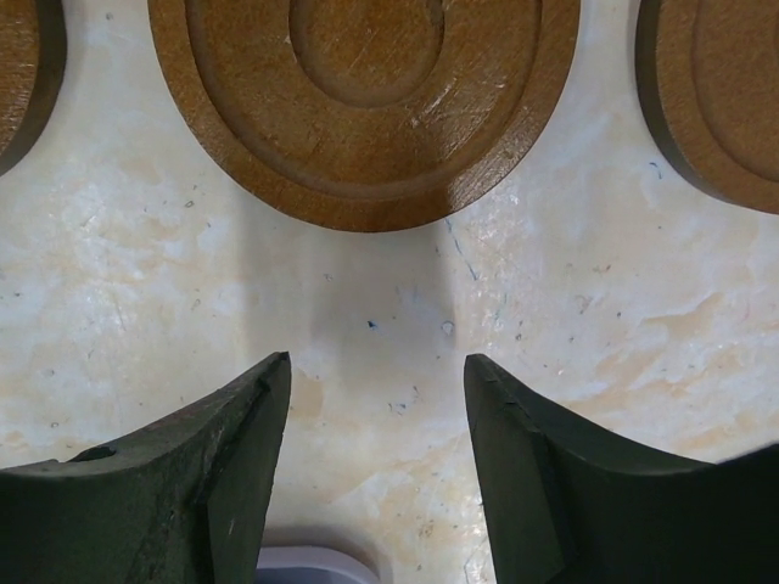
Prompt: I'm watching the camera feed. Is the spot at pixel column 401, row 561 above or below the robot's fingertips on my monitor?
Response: The spot at pixel column 401, row 561 appears below the robot's fingertips in the photo.

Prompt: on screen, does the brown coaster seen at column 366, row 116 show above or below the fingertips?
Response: The brown coaster seen at column 366, row 116 appears above the fingertips in the 2D image.

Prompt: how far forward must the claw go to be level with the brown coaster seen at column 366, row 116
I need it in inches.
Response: Still 1.6 inches.

